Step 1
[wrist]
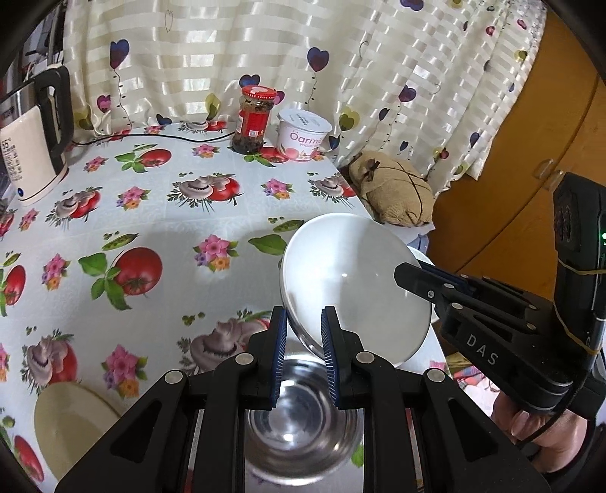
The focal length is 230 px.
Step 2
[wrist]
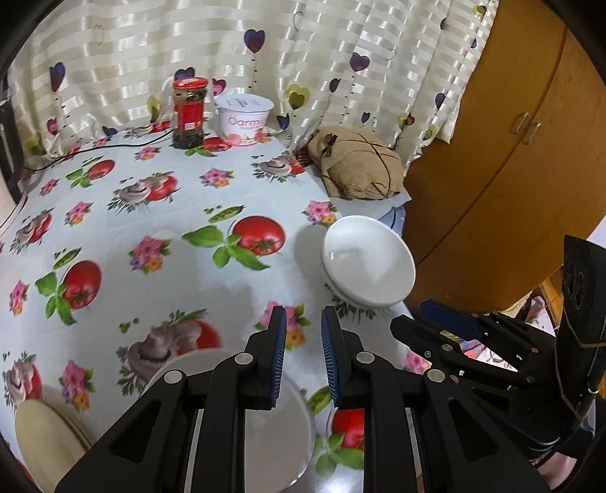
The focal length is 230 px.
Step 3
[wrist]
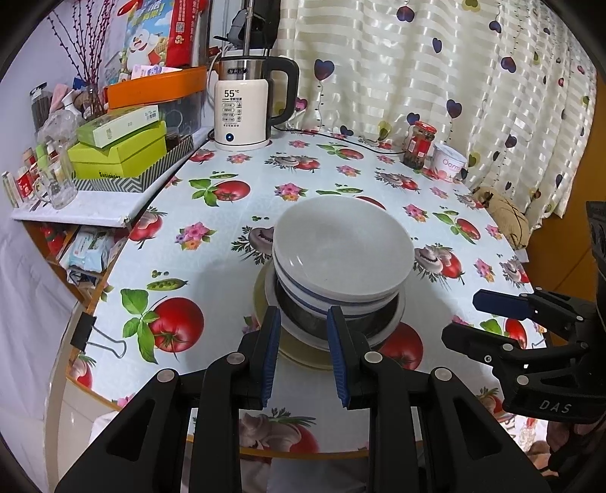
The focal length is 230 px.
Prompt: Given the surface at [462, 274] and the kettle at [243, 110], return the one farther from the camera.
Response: the kettle at [243, 110]

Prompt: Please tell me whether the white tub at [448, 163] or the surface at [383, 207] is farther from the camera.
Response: the white tub at [448, 163]

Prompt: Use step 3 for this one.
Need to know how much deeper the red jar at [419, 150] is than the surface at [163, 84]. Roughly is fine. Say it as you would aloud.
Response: fifteen centimetres

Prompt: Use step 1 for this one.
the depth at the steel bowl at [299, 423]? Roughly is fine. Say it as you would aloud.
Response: nineteen centimetres

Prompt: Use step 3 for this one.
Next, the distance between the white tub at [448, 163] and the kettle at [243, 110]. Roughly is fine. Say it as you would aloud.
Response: fifty-six centimetres

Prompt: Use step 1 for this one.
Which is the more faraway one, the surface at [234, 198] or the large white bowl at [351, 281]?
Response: the surface at [234, 198]

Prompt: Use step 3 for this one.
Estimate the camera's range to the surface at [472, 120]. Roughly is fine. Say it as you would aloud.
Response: forty-eight centimetres

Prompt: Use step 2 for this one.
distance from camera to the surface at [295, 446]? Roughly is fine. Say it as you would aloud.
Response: sixteen centimetres

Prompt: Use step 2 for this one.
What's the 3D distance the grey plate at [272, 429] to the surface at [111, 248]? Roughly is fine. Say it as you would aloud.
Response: twenty-eight centimetres

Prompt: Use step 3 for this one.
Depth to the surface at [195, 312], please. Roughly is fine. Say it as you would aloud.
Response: twenty-three centimetres

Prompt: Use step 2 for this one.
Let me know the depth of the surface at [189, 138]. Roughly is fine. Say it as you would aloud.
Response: thirty-six centimetres

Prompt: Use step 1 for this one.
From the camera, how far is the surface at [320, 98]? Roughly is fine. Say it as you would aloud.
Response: forty-seven centimetres

